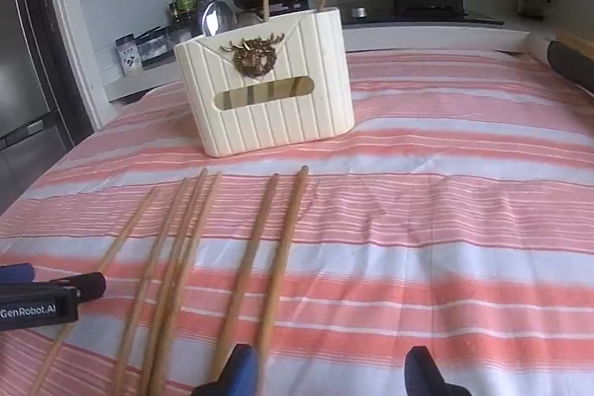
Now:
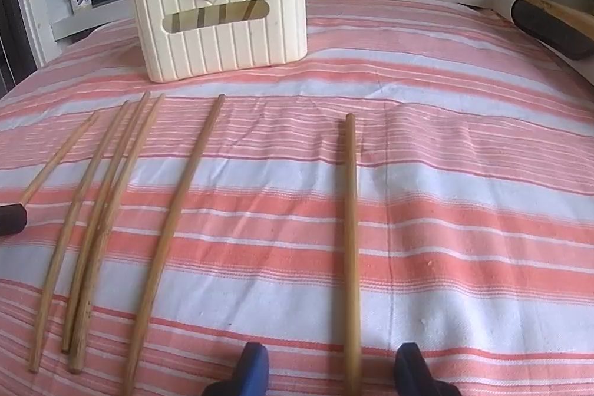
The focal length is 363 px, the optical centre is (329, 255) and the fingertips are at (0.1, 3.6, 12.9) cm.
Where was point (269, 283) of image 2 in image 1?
[324, 364]
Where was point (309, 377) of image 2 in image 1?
out of view
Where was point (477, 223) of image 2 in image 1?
[515, 299]
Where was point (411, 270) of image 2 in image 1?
[451, 350]
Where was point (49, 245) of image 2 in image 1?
[121, 319]
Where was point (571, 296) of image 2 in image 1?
out of view
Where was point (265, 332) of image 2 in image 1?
out of view
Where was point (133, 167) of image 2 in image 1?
[197, 247]
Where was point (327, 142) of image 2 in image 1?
[376, 223]
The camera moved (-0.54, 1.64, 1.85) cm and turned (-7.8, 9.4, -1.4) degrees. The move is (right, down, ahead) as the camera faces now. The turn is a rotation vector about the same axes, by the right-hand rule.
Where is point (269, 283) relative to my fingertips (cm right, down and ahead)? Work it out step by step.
Match in image 1: (324, 364)
Lens distortion: too large to triangulate
Depth by eye ≈ 14.7 cm
Right of the camera = (x - centre x) × depth / focal length = (269 - 329) × 14.7 / 363 = -2.4 cm
Down from the camera = (y - centre y) × depth / focal length = (283 - 255) × 14.7 / 363 = 1.1 cm
From the fingertips = (right, down, depth) - fingertips = (-2.4, 1.1, 14.7) - (0.1, 3.6, 12.9) = (-2.5, -2.5, 1.8) cm
If I closed now, would that point be between the fingertips? no
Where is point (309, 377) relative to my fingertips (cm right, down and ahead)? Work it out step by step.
Match in image 1: out of view, so can't triangulate
Depth by eye ≈ 12.1 cm
Right of the camera = (x - centre x) × depth / focal length = (309 - 329) × 12.1 / 363 = -0.7 cm
Down from the camera = (y - centre y) × depth / focal length = (377 - 255) × 12.1 / 363 = 4.1 cm
From the fingertips = (right, down, depth) - fingertips = (-0.7, 4.1, 12.1) - (0.1, 3.6, 12.9) = (-0.8, 0.5, -0.8) cm
If I closed now, would that point be between the fingertips? yes
